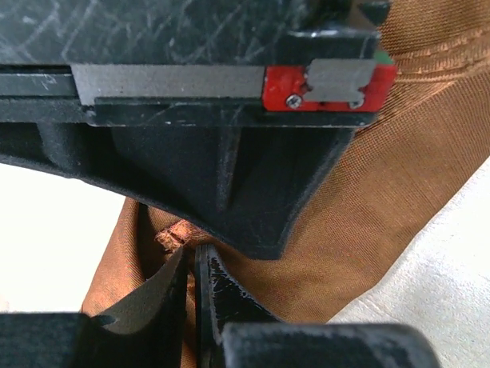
The cloth at (x=467, y=50) is at a depth of 91 mm.
Compared with the jaws, the cloth at (x=467, y=50) is off to the right.
